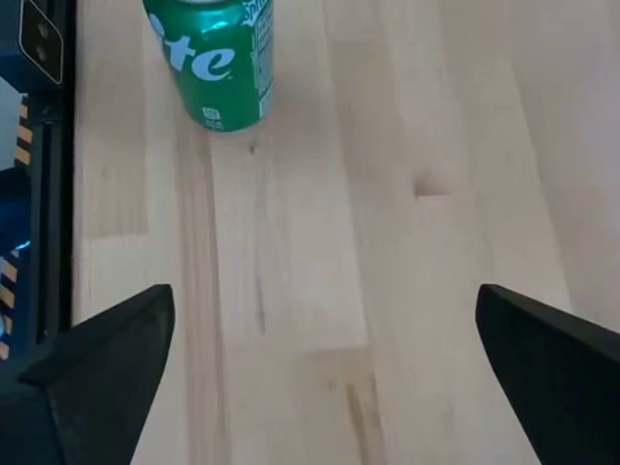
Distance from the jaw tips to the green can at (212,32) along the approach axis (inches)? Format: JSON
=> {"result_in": 5}
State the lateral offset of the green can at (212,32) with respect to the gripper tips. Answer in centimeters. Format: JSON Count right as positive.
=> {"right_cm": -5}
